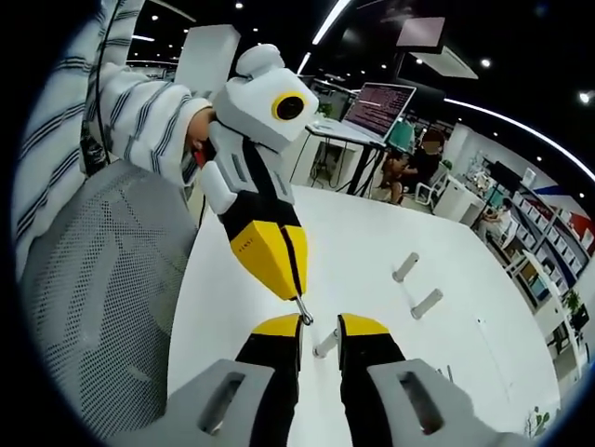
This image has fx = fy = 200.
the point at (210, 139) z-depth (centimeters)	11.1
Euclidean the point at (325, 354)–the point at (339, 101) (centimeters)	552.7
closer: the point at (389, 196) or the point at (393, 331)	point at (393, 331)
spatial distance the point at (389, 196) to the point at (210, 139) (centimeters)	228.1
